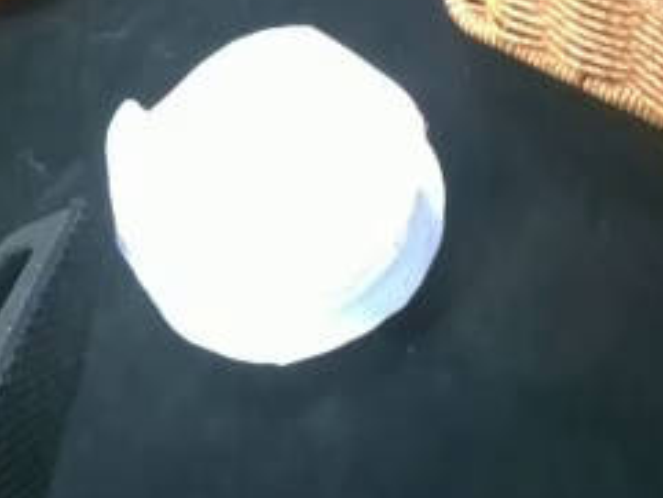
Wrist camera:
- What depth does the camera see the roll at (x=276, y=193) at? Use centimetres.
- About 27.1 cm.
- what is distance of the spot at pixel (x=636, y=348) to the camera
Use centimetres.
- About 25.7 cm.
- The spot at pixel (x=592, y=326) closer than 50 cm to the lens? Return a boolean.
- True
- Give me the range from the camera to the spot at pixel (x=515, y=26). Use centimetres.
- About 30.0 cm.
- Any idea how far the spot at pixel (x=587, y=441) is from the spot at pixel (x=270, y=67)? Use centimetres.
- About 15.0 cm.
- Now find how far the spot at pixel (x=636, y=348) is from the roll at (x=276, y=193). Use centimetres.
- About 11.6 cm.
